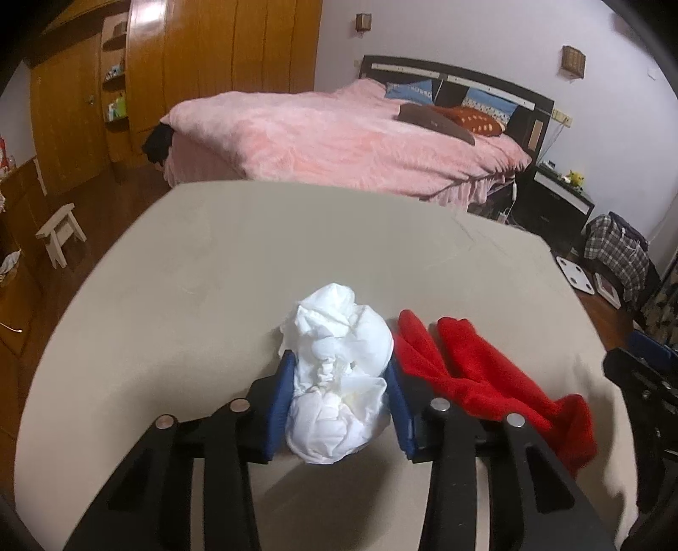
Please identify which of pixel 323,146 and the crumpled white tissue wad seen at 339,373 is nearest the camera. The nearer one is the crumpled white tissue wad seen at 339,373.
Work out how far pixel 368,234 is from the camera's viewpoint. Estimated at 25.0 cm.
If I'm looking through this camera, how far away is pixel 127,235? Maybe 22.3 cm.
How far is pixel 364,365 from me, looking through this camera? I'd say 10.4 cm.
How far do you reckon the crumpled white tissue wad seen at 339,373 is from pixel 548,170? My estimate is 197.8 cm.
